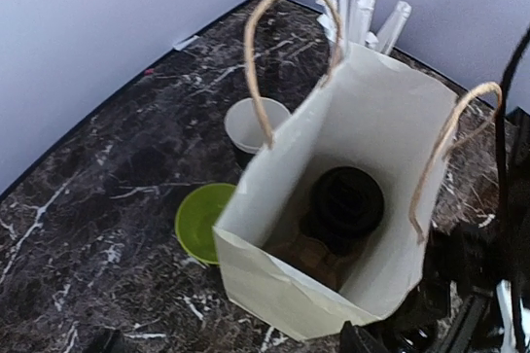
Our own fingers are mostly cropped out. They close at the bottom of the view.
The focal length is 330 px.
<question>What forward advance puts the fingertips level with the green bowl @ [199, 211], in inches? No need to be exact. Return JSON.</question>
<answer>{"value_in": 13}</answer>
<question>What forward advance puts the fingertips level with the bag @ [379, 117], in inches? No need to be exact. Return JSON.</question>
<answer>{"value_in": 10}</answer>
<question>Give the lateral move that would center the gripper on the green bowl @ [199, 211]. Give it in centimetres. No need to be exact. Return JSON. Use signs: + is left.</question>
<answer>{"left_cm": 4}</answer>
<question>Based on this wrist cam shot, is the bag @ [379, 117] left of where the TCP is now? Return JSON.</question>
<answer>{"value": false}</answer>
